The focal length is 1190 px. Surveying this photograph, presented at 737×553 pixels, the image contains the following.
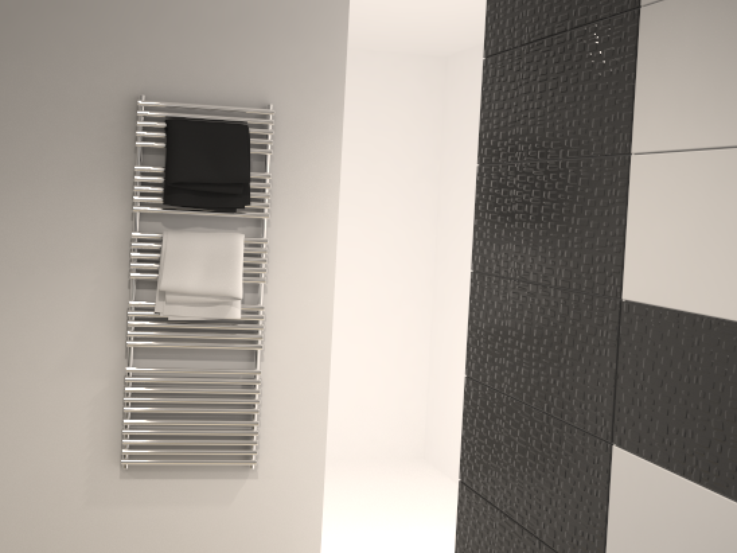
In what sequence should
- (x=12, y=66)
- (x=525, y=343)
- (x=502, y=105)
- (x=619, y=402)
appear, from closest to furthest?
(x=619, y=402) → (x=525, y=343) → (x=502, y=105) → (x=12, y=66)

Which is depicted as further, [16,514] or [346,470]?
[346,470]

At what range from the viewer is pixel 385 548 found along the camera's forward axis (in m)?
5.53

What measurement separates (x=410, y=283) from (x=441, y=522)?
1875 millimetres

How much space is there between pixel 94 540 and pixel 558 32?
98.3 inches

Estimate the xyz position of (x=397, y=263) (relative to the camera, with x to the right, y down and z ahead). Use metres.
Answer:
(0.18, -0.08, 7.45)

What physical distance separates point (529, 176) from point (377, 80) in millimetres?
4662

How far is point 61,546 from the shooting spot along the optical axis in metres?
4.12

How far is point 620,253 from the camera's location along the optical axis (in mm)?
2316

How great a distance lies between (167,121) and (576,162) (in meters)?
1.91

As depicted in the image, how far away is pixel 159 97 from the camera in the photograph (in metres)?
4.09

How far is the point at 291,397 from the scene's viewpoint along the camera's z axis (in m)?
4.27

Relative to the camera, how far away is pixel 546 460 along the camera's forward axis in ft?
8.63

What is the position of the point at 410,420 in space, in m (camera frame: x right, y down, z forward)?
(0.27, 0.91, 7.54)

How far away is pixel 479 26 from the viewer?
6167mm

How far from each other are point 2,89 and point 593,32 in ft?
7.41

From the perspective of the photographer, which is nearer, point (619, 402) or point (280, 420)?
point (619, 402)

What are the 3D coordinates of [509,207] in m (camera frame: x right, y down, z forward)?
(0.34, -0.17, 2.91)

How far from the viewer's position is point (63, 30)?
3998 millimetres

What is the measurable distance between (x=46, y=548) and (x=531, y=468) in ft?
6.87

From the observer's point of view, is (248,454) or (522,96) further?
(248,454)

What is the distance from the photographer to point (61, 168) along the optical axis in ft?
13.2

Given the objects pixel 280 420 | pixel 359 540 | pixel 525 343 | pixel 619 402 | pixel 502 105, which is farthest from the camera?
pixel 359 540
